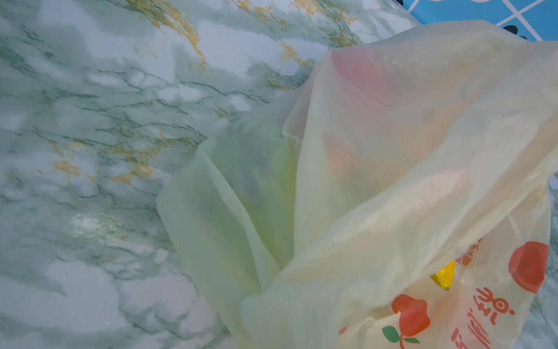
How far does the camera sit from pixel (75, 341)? Roughly 14.5 cm.
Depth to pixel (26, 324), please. Roughly 13.9 cm.
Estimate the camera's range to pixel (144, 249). Roughly 16.6 cm.
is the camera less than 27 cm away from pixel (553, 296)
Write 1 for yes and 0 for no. 0
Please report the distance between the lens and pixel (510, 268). Roughly 21.6 cm.
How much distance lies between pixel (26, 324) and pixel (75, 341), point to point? Roughly 2.4 cm.
